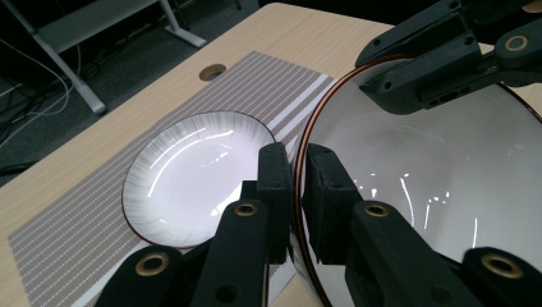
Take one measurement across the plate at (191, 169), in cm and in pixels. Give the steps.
Actual size ≈ 18.0 cm
Edge pixels: (143, 238), (237, 112)
Apparent size = √((237 − 143)² + (238 − 112)²) = 157 px
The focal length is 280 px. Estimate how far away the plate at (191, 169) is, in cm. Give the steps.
Distance from the camera = focal length × actual size / apparent size = 280 × 18.0 / 157 = 32.1 cm
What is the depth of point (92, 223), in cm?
33.1
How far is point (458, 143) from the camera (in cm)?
13.7
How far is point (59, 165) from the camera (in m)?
0.409
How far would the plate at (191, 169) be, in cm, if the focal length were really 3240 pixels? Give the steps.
Distance from the camera = focal length × actual size / apparent size = 3240 × 18.0 / 157 = 371.5 cm
